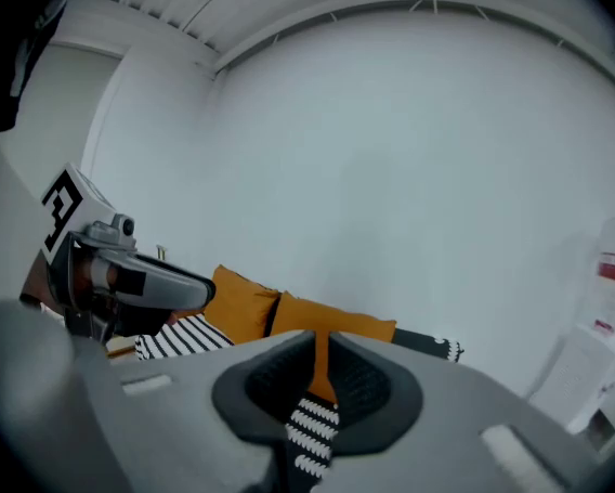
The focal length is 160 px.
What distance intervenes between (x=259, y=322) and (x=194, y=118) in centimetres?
196.5

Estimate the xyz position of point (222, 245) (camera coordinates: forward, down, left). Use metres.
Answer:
(1.215, -0.010, 0.661)

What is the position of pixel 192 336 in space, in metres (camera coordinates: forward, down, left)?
(0.781, 0.510, 0.676)

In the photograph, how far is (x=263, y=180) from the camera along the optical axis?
3.214ft

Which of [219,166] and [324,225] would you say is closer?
[324,225]

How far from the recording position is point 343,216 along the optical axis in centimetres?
73.7

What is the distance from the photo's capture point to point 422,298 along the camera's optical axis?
0.57 metres

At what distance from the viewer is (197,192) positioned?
1419 millimetres

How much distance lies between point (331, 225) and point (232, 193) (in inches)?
32.12

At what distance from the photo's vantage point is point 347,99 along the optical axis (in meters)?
0.69

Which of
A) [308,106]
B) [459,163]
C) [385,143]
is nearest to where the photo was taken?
[459,163]

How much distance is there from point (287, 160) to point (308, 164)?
0.14 metres

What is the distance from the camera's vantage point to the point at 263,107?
98.0cm

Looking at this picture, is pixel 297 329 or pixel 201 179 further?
pixel 201 179

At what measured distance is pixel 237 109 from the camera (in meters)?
1.13

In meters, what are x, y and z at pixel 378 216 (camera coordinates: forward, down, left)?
(0.657, -0.132, -0.302)

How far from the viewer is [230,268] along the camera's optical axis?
118.0cm

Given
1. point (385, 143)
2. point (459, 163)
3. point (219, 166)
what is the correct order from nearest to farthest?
1. point (459, 163)
2. point (385, 143)
3. point (219, 166)

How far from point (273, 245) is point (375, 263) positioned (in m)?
0.58

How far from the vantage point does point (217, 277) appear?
95.2cm

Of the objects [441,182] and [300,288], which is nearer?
[441,182]

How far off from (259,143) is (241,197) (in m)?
0.39

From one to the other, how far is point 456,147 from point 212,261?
172.6 cm
